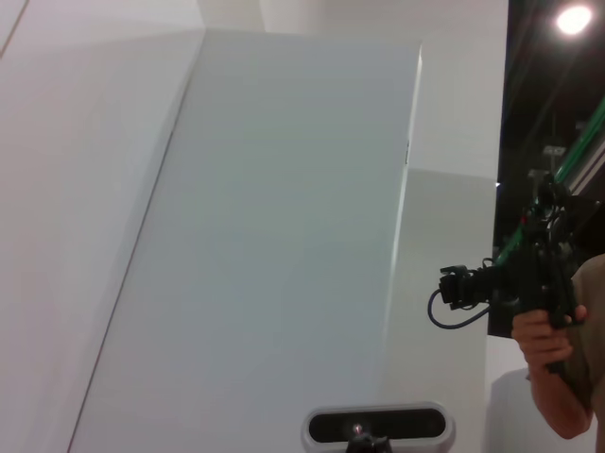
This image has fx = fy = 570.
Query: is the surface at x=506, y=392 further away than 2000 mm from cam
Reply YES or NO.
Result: YES
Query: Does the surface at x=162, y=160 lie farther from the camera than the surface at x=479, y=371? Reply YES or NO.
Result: NO
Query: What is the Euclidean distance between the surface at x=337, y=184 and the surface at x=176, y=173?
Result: 262 mm
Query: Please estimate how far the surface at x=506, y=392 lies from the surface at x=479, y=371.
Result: 1558 mm
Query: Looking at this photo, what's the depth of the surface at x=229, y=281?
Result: 863 mm
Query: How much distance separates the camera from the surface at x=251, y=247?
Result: 883 mm
